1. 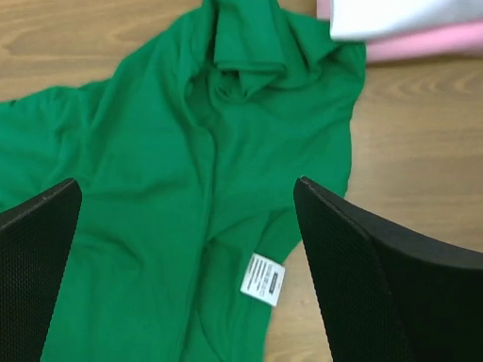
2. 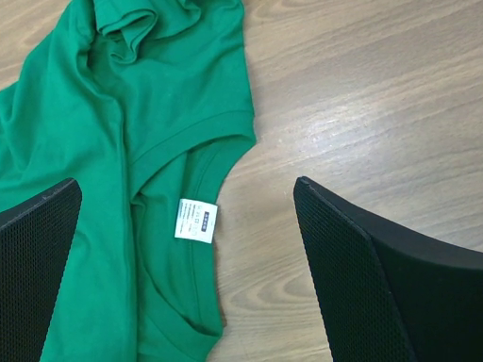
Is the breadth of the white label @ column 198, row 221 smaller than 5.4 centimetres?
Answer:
yes
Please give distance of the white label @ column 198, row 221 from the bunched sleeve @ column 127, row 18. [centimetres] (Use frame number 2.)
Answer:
16.5
